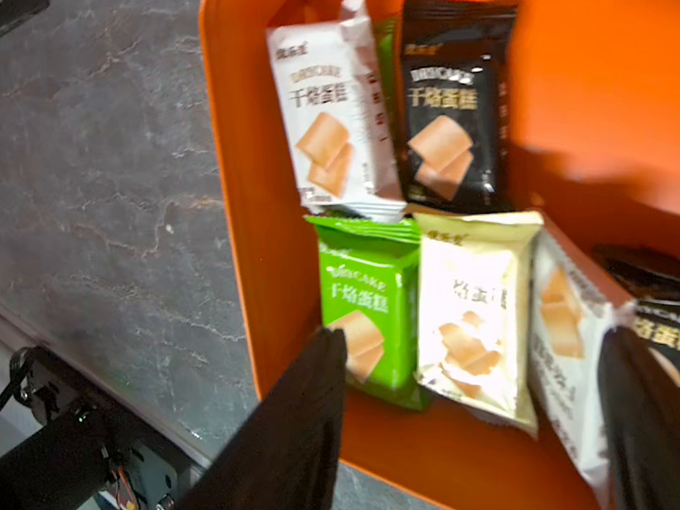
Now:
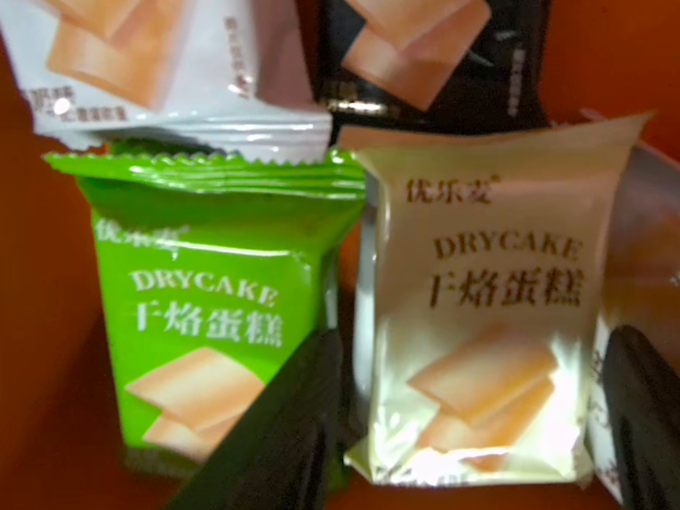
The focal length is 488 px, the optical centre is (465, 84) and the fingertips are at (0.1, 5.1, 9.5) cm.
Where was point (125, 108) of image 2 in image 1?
[330, 197]
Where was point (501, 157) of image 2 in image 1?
[475, 227]
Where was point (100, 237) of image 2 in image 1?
[321, 250]
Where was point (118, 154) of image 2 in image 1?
[328, 216]
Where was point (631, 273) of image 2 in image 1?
[545, 297]
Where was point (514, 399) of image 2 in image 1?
[481, 357]
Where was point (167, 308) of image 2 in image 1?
[343, 287]
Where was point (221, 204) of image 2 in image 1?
[365, 241]
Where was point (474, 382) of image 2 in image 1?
[461, 341]
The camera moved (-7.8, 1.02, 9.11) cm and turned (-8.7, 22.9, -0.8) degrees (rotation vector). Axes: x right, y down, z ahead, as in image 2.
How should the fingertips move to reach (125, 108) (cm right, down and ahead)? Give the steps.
In image 1: (330, 197)
Lens distortion: small
With the camera's turn undone = (330, 197) rotated by (8.7, -22.9, 0.8) degrees = (85, 133)
Disparity in x = 85 - 125 = -40 px
Pixels from centre = 85 - 465 = -380 px
Depth = (focal length · move right - pixels from centre · move ahead) / disparity = (488 · (-7.8) - (-380) · 9.11) / (-40) = (-3806.4 - (-3461.8)) / (-40) = -344.6 / (-40) = 8.6 cm
Right of the camera = (x - centre x) · depth / focal length = (125 - 465) · 8.6 / 488 = -6.0 cm
Down from the camera = (y - centre y) · depth / focal length = (108 - 84) · 8.6 / 488 = 0.4 cm
From the fingertips = (right, down, depth) - fingertips = (-6.0, 0.4, 8.6) - (0.1, 5.1, 9.5) = (-6.1, -4.7, -0.9) cm
Would closing now pinch that exact spot? no
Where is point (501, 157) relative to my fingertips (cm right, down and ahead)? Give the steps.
In image 1: (475, 227)
Lens distortion: small
With the camera's turn undone = (475, 227) rotated by (8.7, -22.9, 0.8) degrees = (272, 155)
Disparity in x = 272 - 501 = -229 px
Pixels from centre = 272 - 465 = -193 px
Depth = (focal length · move right - pixels from centre · move ahead) / disparity = (488 · (-7.8) - (-193) · 9.11) / (-229) = (-3806.4 - (-1758.23)) / (-229) = -2048.17 / (-229) = 8.9 cm
Right of the camera = (x - centre x) · depth / focal length = (501 - 465) · 8.9 / 488 = 0.7 cm
Down from the camera = (y - centre y) · depth / focal length = (157 - 84) · 8.9 / 488 = 1.3 cm
From the fingertips = (right, down, depth) - fingertips = (0.7, 1.3, 8.9) - (0.1, 5.1, 9.5) = (0.6, -3.8, -0.6) cm
Would closing now pinch that exact spot? no
